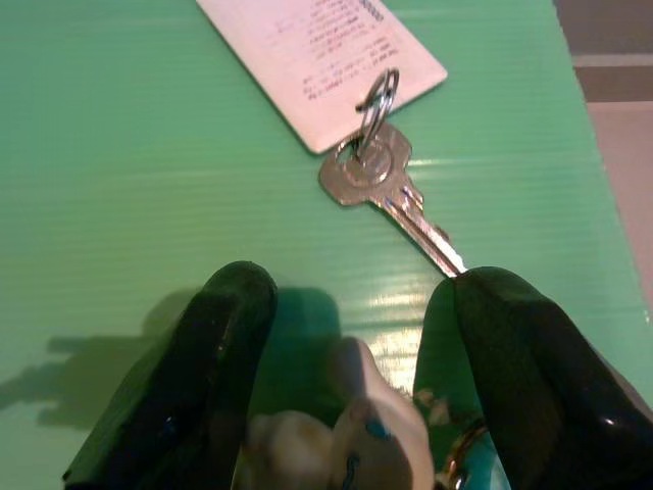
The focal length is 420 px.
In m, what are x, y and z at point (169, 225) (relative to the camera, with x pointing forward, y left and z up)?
(0.121, 0.047, 0.006)

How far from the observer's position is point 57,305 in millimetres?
113

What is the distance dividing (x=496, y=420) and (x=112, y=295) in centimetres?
10.0

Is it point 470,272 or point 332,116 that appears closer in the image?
point 470,272

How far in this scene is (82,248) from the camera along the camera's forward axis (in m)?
0.119

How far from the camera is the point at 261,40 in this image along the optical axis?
138mm

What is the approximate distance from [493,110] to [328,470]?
0.381ft

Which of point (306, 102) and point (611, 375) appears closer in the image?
point (611, 375)

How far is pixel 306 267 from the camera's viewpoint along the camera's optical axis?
0.380ft

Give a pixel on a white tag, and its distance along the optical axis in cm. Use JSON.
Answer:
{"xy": [317, 50], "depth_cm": 13.6}

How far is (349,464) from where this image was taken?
3.15 inches

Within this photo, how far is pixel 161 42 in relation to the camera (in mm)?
146

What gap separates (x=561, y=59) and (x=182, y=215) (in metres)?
0.138

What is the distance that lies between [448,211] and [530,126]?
4.3cm

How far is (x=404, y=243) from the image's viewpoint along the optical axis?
11.8cm

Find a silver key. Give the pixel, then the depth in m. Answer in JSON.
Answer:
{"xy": [379, 179], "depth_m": 0.120}

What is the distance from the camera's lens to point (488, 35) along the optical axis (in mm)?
146

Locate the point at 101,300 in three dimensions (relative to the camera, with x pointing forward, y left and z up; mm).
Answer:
(114, 63, -16)

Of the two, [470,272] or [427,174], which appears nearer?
[470,272]
